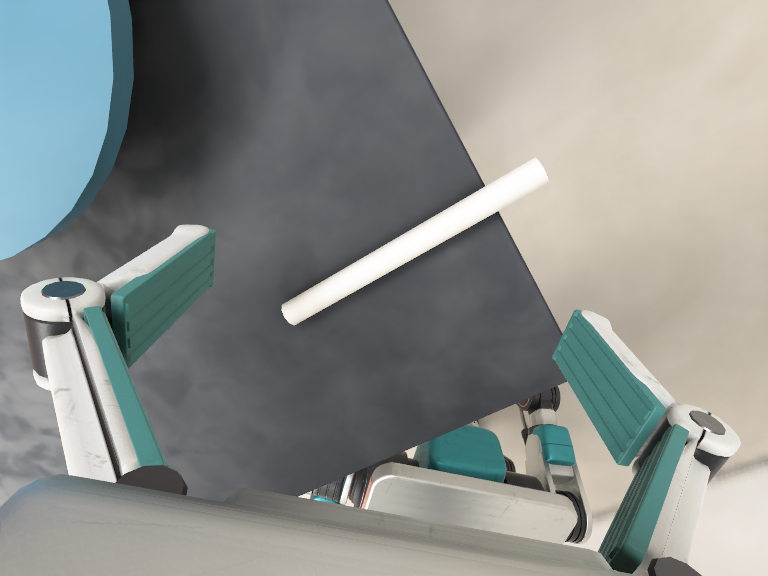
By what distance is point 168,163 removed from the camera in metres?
0.210

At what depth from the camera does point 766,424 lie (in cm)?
122.0

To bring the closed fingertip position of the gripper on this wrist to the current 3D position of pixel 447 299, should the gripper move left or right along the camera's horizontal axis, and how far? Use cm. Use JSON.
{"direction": "right", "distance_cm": 3.2}

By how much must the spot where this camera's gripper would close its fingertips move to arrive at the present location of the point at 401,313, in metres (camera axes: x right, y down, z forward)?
(0.006, 0.012, 0.070)

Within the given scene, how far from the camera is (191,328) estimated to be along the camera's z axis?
252mm

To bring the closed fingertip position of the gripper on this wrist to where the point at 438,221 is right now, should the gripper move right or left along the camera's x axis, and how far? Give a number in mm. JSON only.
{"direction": "right", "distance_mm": 23}

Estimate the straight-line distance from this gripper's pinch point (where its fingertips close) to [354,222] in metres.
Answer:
0.063

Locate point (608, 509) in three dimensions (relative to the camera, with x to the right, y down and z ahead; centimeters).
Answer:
(74.2, 73.2, 139.8)

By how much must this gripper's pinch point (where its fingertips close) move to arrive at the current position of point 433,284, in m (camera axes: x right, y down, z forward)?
(0.023, -0.005, 0.062)

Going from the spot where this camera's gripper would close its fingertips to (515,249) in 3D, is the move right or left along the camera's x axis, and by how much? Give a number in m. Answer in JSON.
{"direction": "right", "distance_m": 0.066}

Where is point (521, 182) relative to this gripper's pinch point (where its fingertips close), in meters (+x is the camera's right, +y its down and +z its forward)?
(0.059, -0.052, 0.022)

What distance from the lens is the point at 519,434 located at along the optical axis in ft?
4.160

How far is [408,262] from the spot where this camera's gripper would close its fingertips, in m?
0.060

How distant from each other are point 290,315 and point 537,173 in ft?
0.470

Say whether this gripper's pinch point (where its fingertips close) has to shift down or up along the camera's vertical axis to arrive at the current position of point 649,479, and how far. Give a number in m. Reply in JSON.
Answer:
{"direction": "down", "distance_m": 0.040}

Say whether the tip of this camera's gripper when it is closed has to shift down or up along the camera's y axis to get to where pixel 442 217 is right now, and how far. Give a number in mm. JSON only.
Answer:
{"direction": "up", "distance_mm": 37}

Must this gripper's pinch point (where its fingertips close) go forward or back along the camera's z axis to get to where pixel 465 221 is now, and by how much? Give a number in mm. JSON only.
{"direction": "forward", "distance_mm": 31}

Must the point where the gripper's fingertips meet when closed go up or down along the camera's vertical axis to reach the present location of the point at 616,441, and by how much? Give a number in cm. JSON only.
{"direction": "down", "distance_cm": 4.5}
